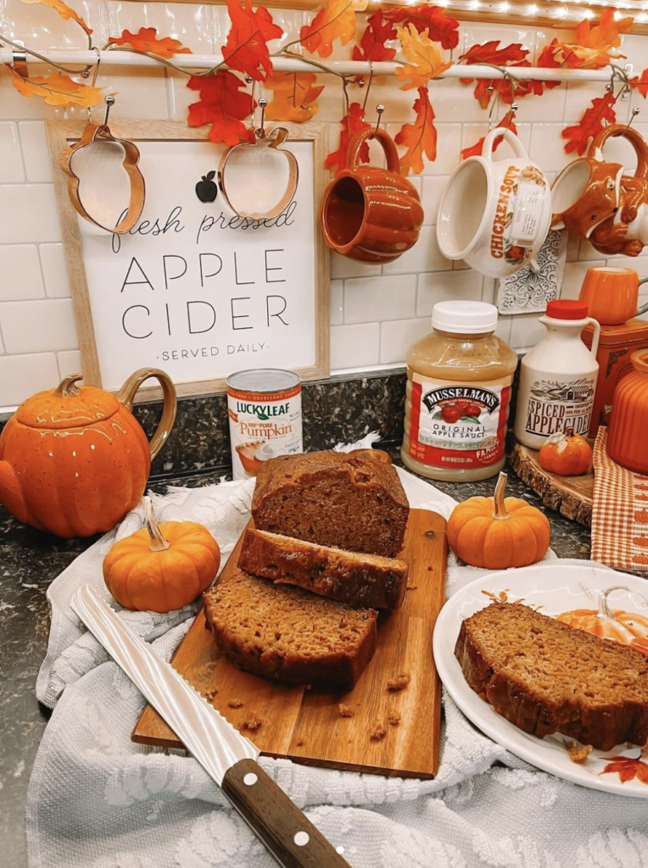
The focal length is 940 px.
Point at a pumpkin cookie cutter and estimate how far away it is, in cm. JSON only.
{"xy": [127, 164], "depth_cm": 87.1}
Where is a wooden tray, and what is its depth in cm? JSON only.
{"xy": [368, 699], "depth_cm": 69.3}
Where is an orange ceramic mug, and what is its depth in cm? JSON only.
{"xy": [371, 206], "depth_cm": 88.7}
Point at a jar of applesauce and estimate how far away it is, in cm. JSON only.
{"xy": [458, 395], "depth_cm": 94.2}
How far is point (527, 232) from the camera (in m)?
0.948
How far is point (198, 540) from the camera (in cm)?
79.3
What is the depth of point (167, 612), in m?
0.772
